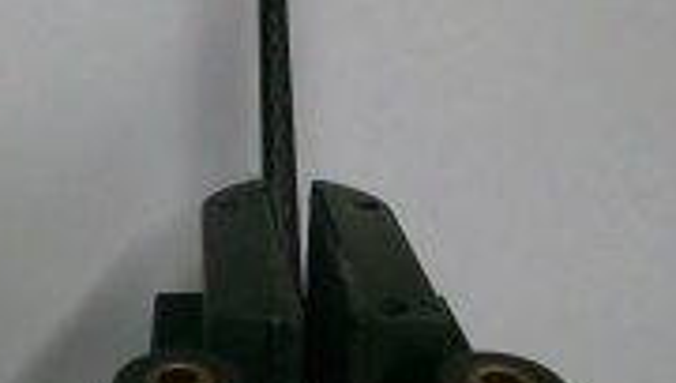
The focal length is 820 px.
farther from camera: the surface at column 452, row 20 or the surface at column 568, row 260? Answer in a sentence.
I'd go with the surface at column 452, row 20.

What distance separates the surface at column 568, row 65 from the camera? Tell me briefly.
Estimated at 17.4 cm.

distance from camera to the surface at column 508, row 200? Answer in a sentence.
Its depth is about 15.1 cm.

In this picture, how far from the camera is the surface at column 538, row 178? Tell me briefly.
Depth: 15.6 cm.

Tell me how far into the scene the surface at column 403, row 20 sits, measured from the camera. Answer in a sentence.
That's 16.8 cm.

